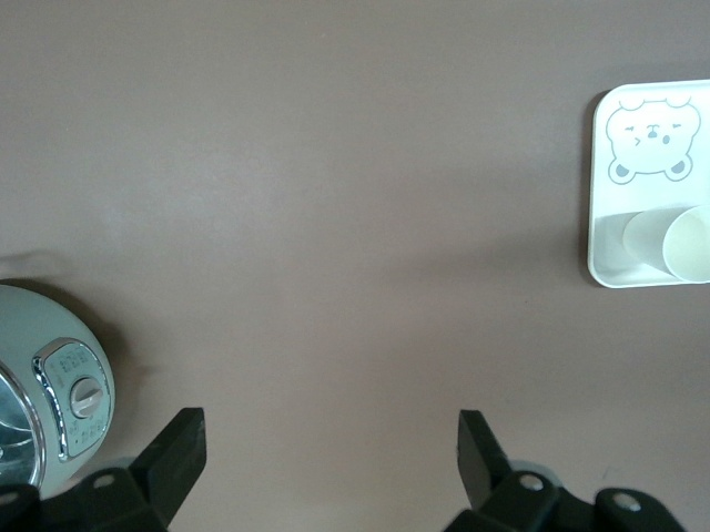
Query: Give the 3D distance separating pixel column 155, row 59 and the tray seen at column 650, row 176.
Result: Measured point to point, pixel column 155, row 59 and the tray seen at column 650, row 176 are 0.557 meters apart.
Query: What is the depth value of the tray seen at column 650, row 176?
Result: The tray seen at column 650, row 176 has a depth from the camera of 0.477 meters.
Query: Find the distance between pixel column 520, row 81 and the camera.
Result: Pixel column 520, row 81 lies at roughly 0.460 meters from the camera.
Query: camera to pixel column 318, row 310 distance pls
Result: The camera is separated from pixel column 318, row 310 by 0.508 meters.
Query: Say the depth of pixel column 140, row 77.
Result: From the viewpoint of this photo, pixel column 140, row 77 is 0.459 meters away.
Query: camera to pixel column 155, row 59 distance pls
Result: Pixel column 155, row 59 appears at a camera distance of 0.455 meters.
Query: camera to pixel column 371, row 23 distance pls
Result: The camera sees pixel column 371, row 23 at a depth of 0.449 meters.
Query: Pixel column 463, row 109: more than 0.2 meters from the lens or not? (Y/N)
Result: Y
